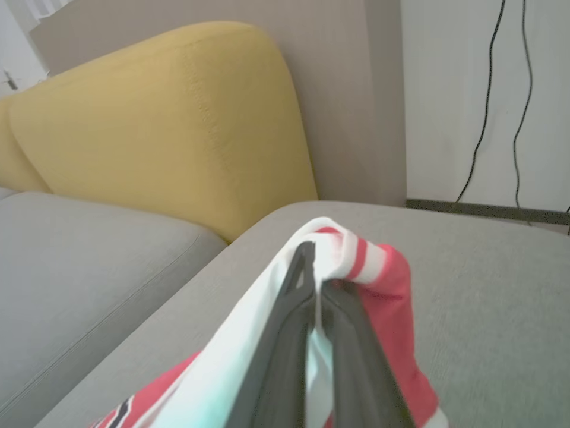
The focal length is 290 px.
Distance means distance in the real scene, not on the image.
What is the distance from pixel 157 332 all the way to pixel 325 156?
599 mm

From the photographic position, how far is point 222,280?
406 millimetres

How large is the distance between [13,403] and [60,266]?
0.841 feet

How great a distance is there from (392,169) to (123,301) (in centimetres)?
71.1

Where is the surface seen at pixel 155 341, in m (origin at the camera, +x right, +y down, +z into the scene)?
(-0.151, 0.149, 0.347)

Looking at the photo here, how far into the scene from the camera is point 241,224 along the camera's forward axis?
2.159 ft

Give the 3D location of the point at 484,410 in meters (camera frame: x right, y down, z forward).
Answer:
(0.150, 0.149, 0.193)

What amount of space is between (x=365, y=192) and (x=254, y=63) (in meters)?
0.42

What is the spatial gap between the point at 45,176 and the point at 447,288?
4.911 ft

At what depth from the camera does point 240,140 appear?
600 mm

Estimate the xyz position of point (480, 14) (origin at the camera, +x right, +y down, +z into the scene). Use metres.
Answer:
(0.514, -0.529, 0.718)

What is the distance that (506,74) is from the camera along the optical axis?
2.468ft

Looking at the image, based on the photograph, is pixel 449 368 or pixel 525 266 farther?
pixel 525 266

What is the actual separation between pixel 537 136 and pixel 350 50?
2.099 ft

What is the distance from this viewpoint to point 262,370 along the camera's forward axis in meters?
0.06

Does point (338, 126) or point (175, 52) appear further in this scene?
point (338, 126)

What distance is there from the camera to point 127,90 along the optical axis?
627 mm

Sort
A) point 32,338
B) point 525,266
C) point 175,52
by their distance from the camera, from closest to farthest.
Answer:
point 525,266 < point 32,338 < point 175,52

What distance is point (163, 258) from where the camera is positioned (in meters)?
0.56

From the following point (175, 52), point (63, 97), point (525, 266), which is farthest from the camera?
point (63, 97)

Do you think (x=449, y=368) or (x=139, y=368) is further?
(x=139, y=368)

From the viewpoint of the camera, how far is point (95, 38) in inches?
43.06

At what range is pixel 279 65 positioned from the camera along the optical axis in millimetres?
662
